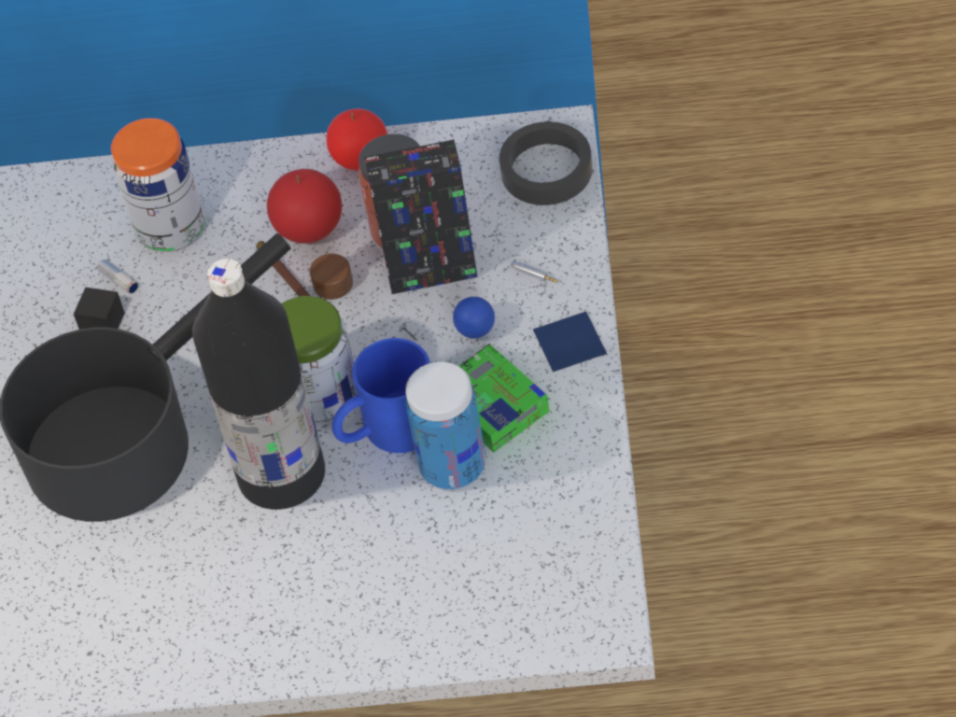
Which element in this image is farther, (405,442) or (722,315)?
(722,315)

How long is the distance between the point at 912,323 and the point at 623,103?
1.982 feet

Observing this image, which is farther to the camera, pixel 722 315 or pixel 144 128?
pixel 722 315

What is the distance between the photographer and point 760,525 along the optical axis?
3237mm

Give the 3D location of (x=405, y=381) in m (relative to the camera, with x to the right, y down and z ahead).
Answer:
(-0.072, 0.023, 2.411)

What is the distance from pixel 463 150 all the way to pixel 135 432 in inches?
19.01

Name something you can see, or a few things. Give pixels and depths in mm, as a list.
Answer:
- box [422, 216]: 2420 mm
- plug [531, 272]: 2497 mm

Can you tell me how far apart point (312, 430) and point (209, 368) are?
158 mm

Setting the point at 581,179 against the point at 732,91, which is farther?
the point at 732,91

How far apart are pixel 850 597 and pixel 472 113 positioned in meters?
0.796

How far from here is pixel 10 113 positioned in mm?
3019

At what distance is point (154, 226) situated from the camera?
2.534 metres

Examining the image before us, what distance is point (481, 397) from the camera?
238.0cm

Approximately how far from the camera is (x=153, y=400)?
2.448 meters

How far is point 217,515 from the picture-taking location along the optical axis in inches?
92.90

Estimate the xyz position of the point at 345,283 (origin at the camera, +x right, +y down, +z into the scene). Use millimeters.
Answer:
(-136, -77, 2500)

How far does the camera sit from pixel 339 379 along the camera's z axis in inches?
93.50

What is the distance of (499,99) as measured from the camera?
3.044 m
